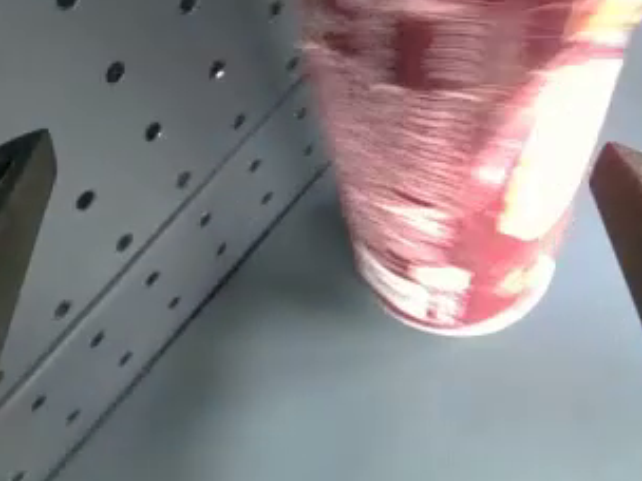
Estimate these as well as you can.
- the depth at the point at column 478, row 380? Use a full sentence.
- The z-distance from the camera to the point at column 478, row 380 is 0.238 metres.
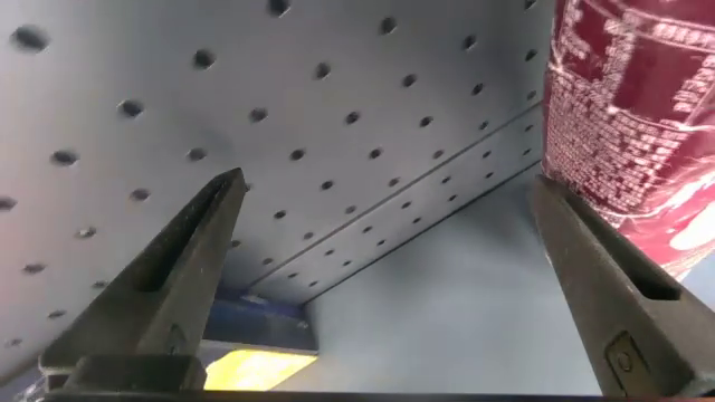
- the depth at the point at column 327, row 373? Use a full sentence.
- The z-distance from the camera to the point at column 327, row 373 is 0.214 metres.
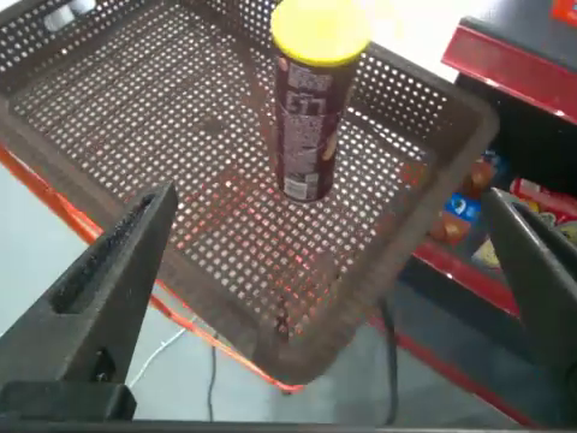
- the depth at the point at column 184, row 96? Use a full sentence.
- The z-distance from the camera to the point at column 184, row 96 is 0.515 metres.
